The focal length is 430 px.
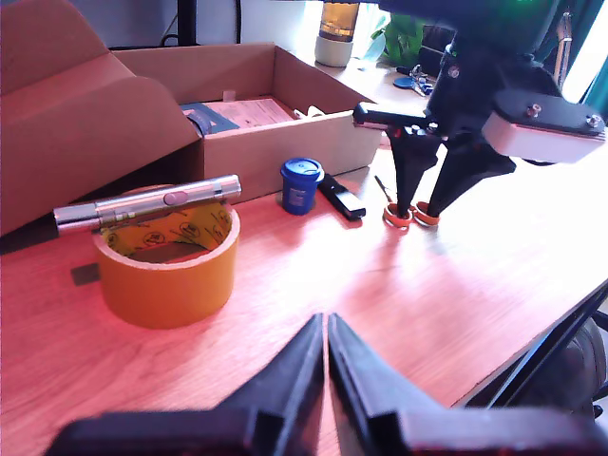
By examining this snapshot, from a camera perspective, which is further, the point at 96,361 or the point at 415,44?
the point at 415,44

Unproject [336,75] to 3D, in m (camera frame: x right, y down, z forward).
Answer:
(0.036, -0.262, 0.700)

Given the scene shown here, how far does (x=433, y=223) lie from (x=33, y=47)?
0.398m

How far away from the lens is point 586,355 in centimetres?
87.6

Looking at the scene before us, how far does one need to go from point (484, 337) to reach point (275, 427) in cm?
26.5

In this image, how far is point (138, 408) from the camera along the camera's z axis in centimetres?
22.1

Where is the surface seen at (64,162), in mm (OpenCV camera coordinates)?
(-164, -48, 283)

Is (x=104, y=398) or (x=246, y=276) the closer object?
(x=104, y=398)

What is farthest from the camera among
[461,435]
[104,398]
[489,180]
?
[489,180]

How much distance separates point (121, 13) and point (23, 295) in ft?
1.528

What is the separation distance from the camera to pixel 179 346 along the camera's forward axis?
0.254 meters

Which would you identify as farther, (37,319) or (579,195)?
(579,195)

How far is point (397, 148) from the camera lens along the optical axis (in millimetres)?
344

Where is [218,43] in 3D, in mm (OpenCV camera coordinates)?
(-151, -303, 676)

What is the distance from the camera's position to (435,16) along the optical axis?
0.932ft

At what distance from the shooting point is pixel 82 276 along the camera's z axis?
28.4 centimetres

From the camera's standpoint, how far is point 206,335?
263 mm

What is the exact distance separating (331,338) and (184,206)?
0.185 meters

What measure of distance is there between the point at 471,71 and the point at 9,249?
339 millimetres

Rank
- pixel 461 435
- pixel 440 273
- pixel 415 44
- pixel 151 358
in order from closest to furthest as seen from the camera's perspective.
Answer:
1. pixel 461 435
2. pixel 151 358
3. pixel 440 273
4. pixel 415 44

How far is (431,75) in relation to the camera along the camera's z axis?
78.6cm

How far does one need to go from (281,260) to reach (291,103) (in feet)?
0.952

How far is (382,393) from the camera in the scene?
0.084 metres
